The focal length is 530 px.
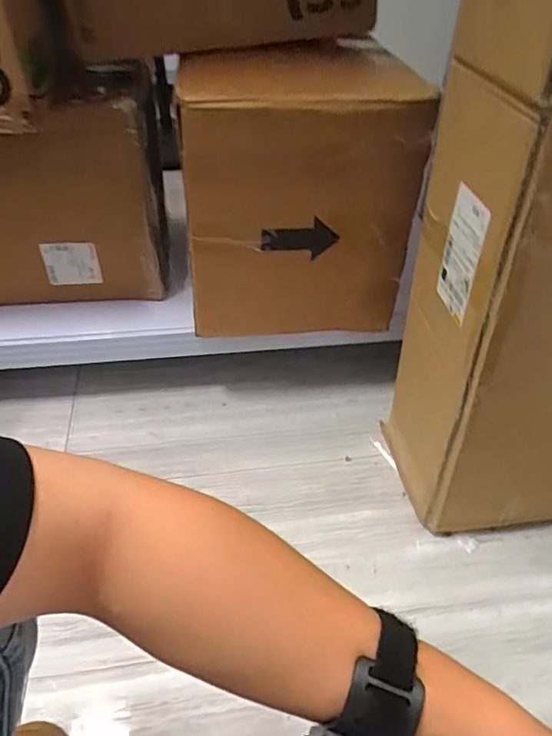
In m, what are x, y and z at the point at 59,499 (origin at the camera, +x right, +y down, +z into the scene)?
(-0.097, 0.059, 0.237)

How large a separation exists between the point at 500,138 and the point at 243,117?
0.305 m

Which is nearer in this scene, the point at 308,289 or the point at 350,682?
the point at 350,682

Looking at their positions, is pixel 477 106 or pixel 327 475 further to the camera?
pixel 327 475

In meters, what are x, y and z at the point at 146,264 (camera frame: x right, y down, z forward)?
(-0.213, -0.170, 0.866)

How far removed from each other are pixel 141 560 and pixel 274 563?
0.210 feet

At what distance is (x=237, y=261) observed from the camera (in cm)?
71.9

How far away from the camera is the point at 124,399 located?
0.902 m

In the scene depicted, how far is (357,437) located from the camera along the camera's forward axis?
0.854 m

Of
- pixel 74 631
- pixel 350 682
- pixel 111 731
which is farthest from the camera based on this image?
pixel 74 631

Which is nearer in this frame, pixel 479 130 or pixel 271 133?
pixel 479 130

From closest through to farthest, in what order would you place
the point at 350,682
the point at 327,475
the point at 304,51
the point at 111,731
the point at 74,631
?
the point at 350,682 < the point at 111,731 < the point at 74,631 < the point at 304,51 < the point at 327,475

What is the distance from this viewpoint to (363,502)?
2.526ft

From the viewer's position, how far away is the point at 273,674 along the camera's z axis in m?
0.246

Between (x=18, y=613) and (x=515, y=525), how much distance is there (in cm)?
67.7

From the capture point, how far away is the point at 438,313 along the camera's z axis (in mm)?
686

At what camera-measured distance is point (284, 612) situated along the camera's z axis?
0.246 meters

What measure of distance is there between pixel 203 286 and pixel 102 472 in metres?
0.511

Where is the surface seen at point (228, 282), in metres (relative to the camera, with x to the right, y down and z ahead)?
(-0.067, -0.121, 0.746)

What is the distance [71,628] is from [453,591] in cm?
46.7

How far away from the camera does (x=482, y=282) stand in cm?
50.1

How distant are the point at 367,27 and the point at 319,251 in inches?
12.24

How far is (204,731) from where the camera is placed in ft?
1.809
